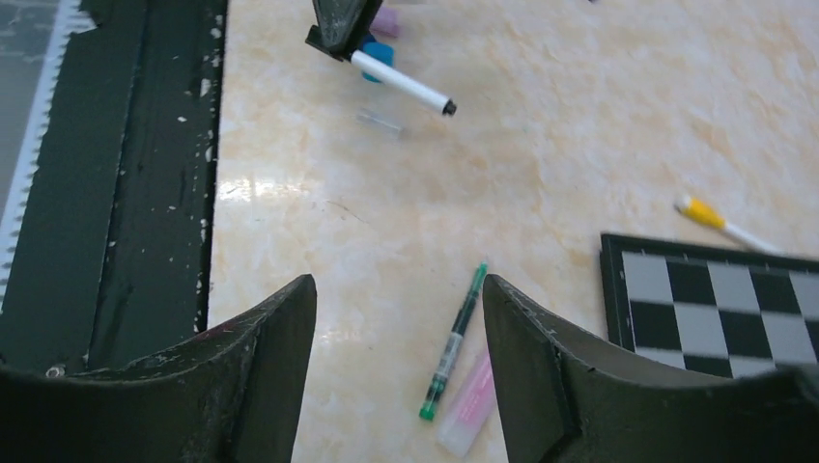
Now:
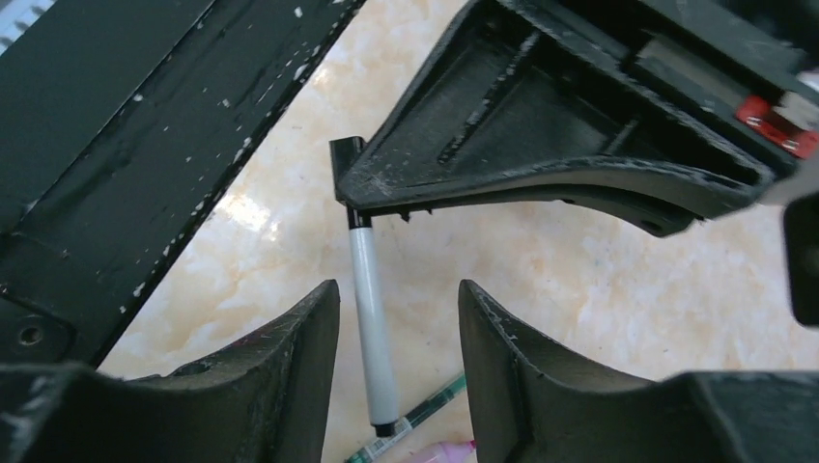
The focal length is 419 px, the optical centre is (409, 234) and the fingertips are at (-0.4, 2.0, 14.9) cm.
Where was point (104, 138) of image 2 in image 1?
[107, 281]
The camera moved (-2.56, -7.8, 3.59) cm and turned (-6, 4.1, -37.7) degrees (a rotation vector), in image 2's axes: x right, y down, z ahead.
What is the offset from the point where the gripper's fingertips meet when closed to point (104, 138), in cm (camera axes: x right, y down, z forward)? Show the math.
In image 1: (107, 281)
Lens distortion: small
Corrected for the turn = (107, 281) rotated by (6, -4.1, 37.7) degrees = (106, 23)
Disparity in y = 23 - 138 = -115 px
Pixels from centre = 23 - 234 = -211 px
Depth = (focal length · move down - pixels from centre · move ahead) / disparity = (419 · (-7.8) - (-211) · 3.59) / (-115) = (-3268.2 - (-757.49)) / (-115) = -2510.71 / (-115) = 21.8 cm
Right of the camera ≈ -16.1 cm
Down from the camera ≈ -5.1 cm
Offset = (right, down, depth) - fingertips = (-16.1, -5.1, 21.8) - (-0.4, 2.0, 14.9) = (-15.7, -7.1, 6.9) cm
Between the fingers? no
